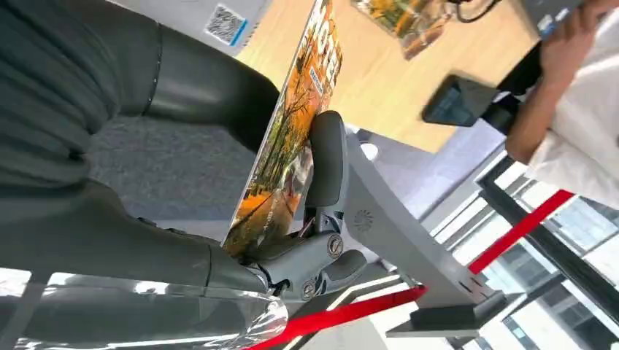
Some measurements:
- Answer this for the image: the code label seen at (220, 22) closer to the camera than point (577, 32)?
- yes
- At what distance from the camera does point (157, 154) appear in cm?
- ~112.5 centimetres
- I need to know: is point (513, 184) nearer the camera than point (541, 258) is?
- no
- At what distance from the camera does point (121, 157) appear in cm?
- ~105.6 centimetres
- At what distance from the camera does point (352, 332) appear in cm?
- ~292.8 centimetres
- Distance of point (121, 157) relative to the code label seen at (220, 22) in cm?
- ~102.2 centimetres
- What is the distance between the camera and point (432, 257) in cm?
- ~110.1 centimetres
